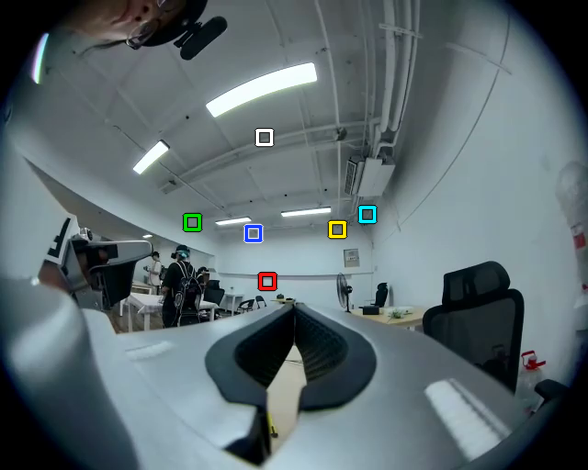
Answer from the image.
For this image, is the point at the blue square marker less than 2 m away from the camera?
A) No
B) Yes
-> A) No
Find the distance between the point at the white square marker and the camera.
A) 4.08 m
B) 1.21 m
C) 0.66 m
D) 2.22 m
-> D) 2.22 m
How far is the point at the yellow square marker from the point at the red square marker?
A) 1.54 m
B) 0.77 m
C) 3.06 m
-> C) 3.06 m
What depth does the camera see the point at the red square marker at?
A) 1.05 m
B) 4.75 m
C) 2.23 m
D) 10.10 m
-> B) 4.75 m
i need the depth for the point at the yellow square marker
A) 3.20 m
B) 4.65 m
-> B) 4.65 m
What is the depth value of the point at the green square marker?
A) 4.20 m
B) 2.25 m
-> A) 4.20 m
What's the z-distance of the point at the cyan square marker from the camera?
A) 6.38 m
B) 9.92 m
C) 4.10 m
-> C) 4.10 m
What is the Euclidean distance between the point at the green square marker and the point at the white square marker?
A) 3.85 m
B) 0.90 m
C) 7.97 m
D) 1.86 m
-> A) 3.85 m
